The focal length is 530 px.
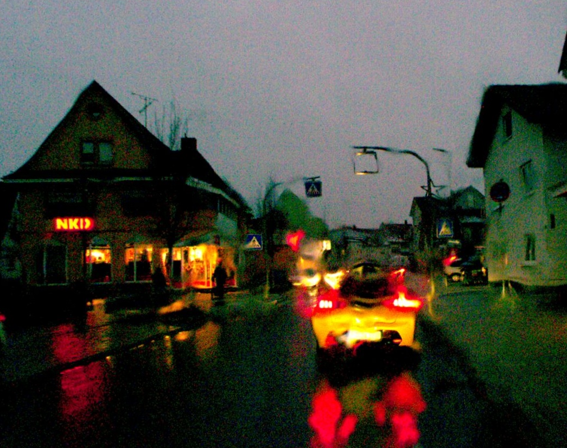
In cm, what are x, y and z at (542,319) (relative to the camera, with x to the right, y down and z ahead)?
(612, 222, 1156)

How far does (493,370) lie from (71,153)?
1272 inches

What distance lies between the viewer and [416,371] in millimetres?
7448

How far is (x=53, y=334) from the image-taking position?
44.9 ft

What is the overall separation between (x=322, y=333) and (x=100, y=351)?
498cm

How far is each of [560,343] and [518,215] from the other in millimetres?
13645

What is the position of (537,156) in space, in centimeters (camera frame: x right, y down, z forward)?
(942, -246, 1848)

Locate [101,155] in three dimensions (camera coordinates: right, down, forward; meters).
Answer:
(-10.84, -4.00, 34.55)

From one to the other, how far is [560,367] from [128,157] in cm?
3121

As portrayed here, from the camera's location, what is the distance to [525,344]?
850 cm

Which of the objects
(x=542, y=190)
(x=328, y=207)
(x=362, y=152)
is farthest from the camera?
(x=328, y=207)

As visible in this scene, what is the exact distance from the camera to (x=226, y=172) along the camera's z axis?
27.0 m

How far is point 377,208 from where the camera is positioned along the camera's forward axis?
779 inches

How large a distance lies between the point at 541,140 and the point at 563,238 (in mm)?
3568

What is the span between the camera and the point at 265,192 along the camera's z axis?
31.3 metres

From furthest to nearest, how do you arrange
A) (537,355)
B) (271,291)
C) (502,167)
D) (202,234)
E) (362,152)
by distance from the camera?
(202,234) > (271,291) > (502,167) > (362,152) > (537,355)

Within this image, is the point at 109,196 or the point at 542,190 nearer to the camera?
the point at 542,190

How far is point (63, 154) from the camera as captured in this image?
34.5 meters

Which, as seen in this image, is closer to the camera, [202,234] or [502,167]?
[502,167]

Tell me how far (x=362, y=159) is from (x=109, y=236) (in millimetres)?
19542

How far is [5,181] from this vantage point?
33891 mm

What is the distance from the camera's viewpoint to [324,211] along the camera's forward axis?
50698mm

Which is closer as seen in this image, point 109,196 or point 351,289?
point 351,289
